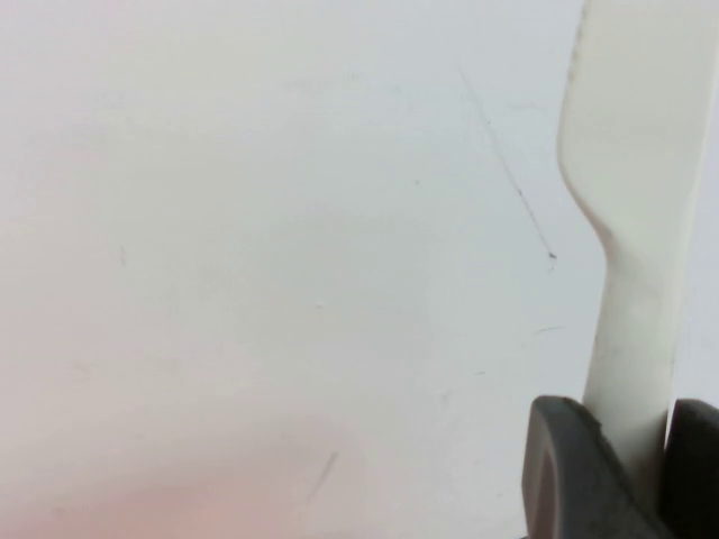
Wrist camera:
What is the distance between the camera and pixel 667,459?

4.3 inches

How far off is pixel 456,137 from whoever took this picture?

11.5 inches

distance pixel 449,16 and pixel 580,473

9.1 inches

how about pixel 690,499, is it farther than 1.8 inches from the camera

Yes

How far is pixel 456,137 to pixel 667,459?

8.0 inches

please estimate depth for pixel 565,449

3.6 inches

